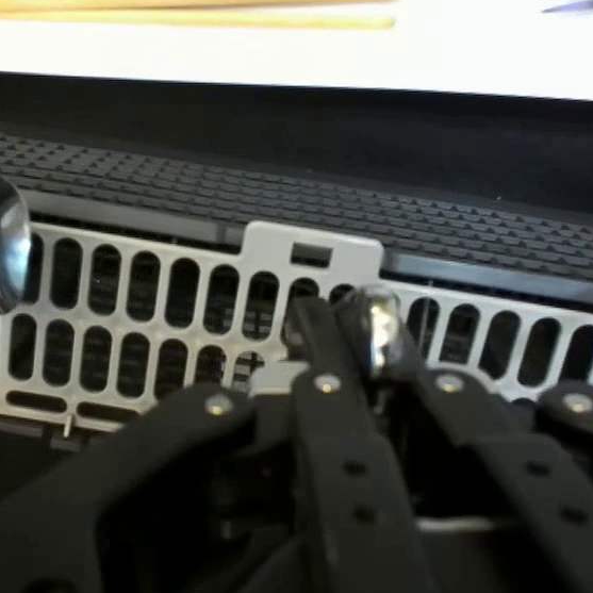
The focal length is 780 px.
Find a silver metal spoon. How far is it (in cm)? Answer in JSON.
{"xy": [0, 246], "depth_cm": 21.1}
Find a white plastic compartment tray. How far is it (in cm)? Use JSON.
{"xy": [183, 49], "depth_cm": 34.0}
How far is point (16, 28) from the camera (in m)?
0.35
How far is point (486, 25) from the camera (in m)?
0.33
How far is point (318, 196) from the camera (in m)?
0.34
